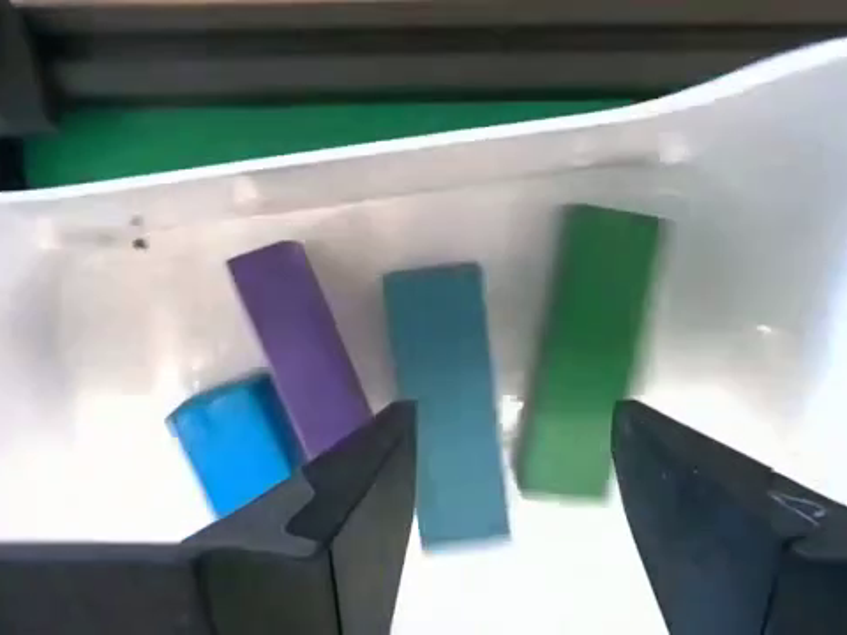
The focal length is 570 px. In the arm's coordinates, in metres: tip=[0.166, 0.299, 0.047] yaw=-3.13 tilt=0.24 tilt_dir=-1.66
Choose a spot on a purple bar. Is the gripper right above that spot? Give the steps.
Purple bar: pixel (299, 346)
Spot straight below the gripper: (502, 381)
Offset right in the image ≈ -0.048 m
Offset up in the image ≈ 0.012 m
Image right, in the arm's axes = (cos(yaw), sin(yaw)) = (cos(-3.13), sin(-3.13)) = (-1.000, -0.012)
Image up, in the arm's axes = (-sin(yaw), cos(yaw)) = (0.012, -1.000)
Move = offset right × image right + offset up × image up = -0.048 × (-1.000, -0.012) + 0.012 × (0.012, -1.000) = (0.048, -0.011) m
New position = tip + move = (0.166, 0.299) + (0.048, -0.011) = (0.214, 0.288) m
Length of the move = √(0.048² + (-0.011)²) = 0.049 m
Lined up (within 0.02 m)? 0.049 ≥ 0.02, so no
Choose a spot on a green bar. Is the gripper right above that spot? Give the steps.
Green bar: pixel (584, 346)
Spot straight below the gripper: (502, 381)
Offset right in the image ≈ 0.022 m
Offset up in the image ≈ 0.009 m
Image right, in the arm's axes = (cos(yaw), sin(yaw)) = (cos(-3.13), sin(-3.13)) = (-1.000, -0.012)
Image up, in the arm's axes = (-sin(yaw), cos(yaw)) = (0.012, -1.000)
Move = offset right × image right + offset up × image up = 0.022 × (-1.000, -0.012) + 0.009 × (0.012, -1.000) = (-0.022, -0.009) m
New position = tip + move = (0.166, 0.299) + (-0.022, -0.009) = (0.144, 0.290) m
Length of the move = √((-0.022)² + (-0.009)²) = 0.024 m
Lined up (within 0.02 m)? 0.024 ≥ 0.02, so no
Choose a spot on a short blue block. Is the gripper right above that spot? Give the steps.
Short blue block: pixel (233, 443)
Spot straight below the gripper: (502, 381)
Offset right in the image ≈ -0.068 m
Offset up in the image ≈ -0.014 m
Image right, in the arm's axes = (cos(yaw), sin(yaw)) = (cos(-3.13), sin(-3.13)) = (-1.000, -0.012)
Image up, in the arm's axes = (-sin(yaw), cos(yaw)) = (0.012, -1.000)
Move = offset right × image right + offset up × image up = -0.068 × (-1.000, -0.012) + (-0.014) × (0.012, -1.000) = (0.068, 0.015) m
New position = tip + move = (0.166, 0.299) + (0.068, 0.015) = (0.234, 0.314) m
Length of the move = √(0.068² + 0.015²) = 0.070 m
Lined up (within 0.02 m)? 0.070 ≥ 0.02, so no
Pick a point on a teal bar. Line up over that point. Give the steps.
Teal bar: pixel (447, 420)
Spot straight below the gripper: (502, 381)
Offset right in the image ≈ -0.014 m
Offset up in the image ≈ -0.010 m
Image right, in the arm's axes = (cos(yaw), sin(yaw)) = (cos(-3.13), sin(-3.13)) = (-1.000, -0.012)
Image up, in the arm's axes = (-sin(yaw), cos(yaw)) = (0.012, -1.000)
Move = offset right × image right + offset up × image up = -0.014 × (-1.000, -0.012) + (-0.010) × (0.012, -1.000) = (0.014, 0.010) m
New position = tip + move = (0.166, 0.299) + (0.014, 0.010) = (0.180, 0.309) m
Length of the move = √(0.014² + 0.010²) = 0.017 m
Lined up before the move (within 0.02 m)? 0.017 < 0.02, so yes
